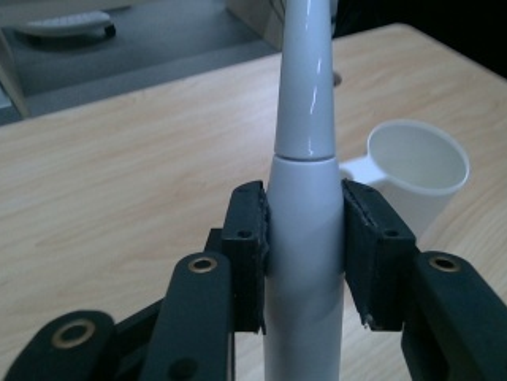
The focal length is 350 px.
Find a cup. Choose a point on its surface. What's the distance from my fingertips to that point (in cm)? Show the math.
Where the fingertips would meet: at (295, 213), depth ≈ 11.4 cm
Cup: at (414, 162), depth ≈ 29.4 cm
Ahead = object depth - fingertip depth = 29.4 - 11.4 = 18.0 cm
Right of the fingertips ≈ 11.7 cm
Down from the fingertips ≈ -3.2 cm
Straight-line distance = sqrt(ahead^2 + right^2 + down^2) = sqrt(18.0^2 + 11.7^2 + (-3.2)^2) = 21.7 cm
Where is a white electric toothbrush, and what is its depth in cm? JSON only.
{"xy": [304, 267], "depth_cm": 8.8}
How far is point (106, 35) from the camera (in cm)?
167.8
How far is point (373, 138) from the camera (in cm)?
27.5
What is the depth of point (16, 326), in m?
0.248
